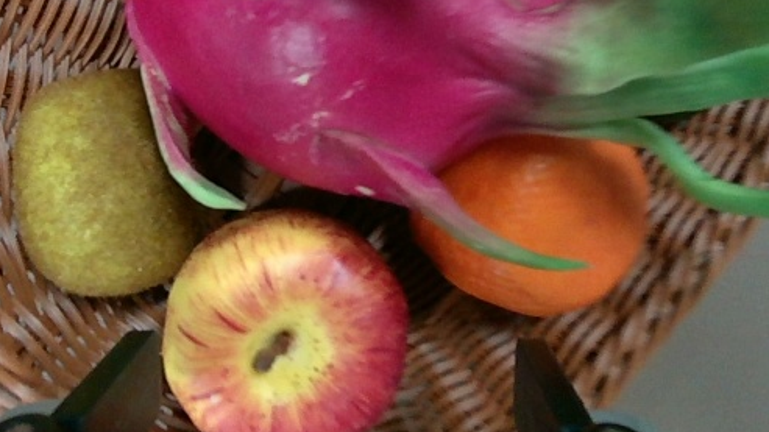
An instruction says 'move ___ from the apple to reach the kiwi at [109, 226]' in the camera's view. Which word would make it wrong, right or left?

right

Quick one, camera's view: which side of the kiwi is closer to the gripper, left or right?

right

